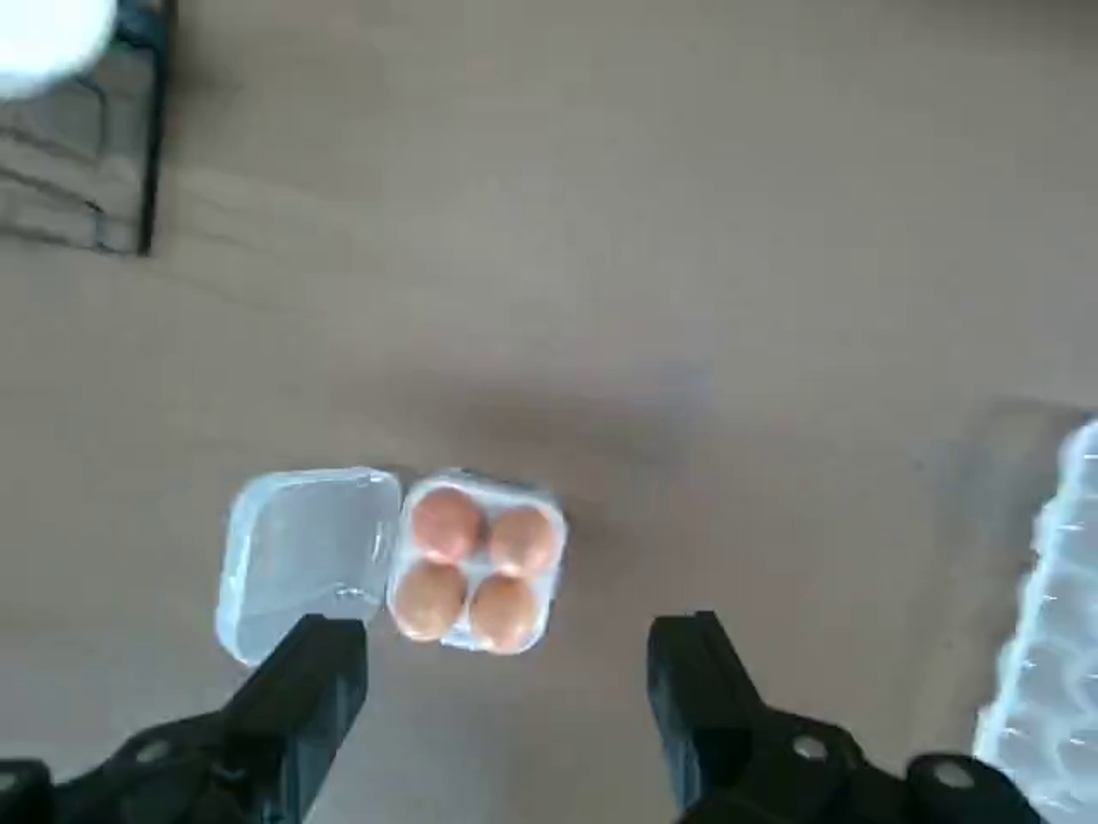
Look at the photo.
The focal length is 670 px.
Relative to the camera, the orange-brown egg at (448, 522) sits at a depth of 38.7 centimeters.
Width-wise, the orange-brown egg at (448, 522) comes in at 4.1 centimeters.
